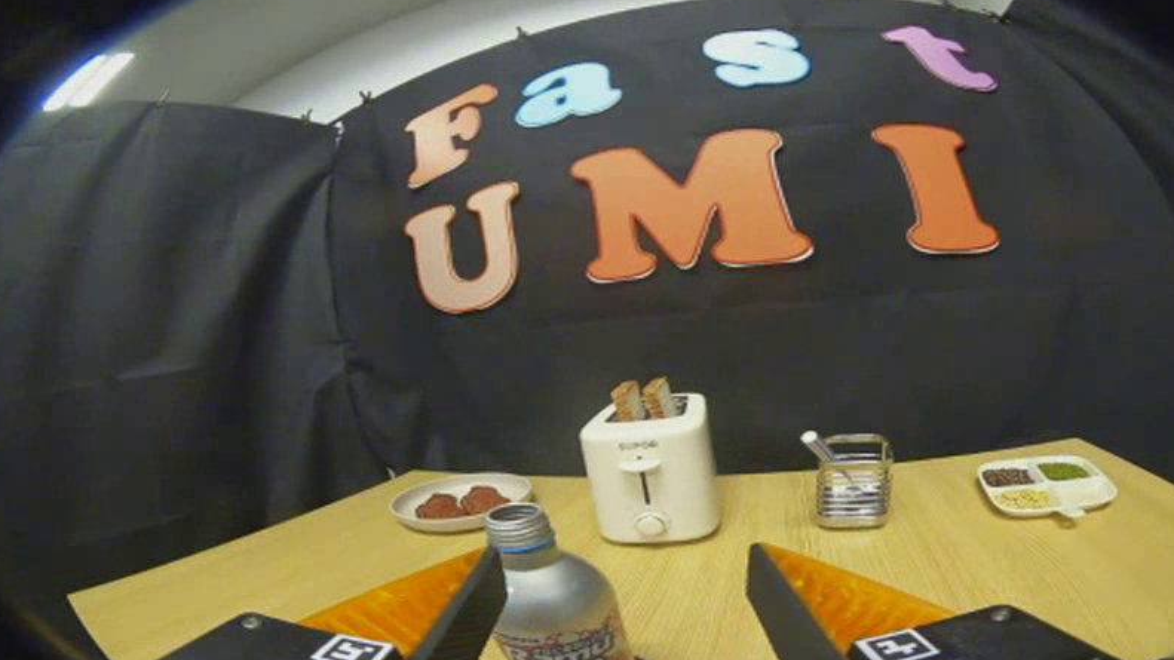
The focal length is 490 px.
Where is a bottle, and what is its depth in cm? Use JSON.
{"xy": [561, 629], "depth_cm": 19.7}
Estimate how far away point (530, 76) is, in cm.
78.6
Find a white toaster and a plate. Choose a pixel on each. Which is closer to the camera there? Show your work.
White toaster: pixel (647, 454), depth ~ 47.8 cm
Plate: pixel (456, 484), depth ~ 77.3 cm
Compare the depths: 47.8 < 77.3
Closer: white toaster
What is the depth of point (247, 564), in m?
0.470
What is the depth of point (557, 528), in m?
0.587
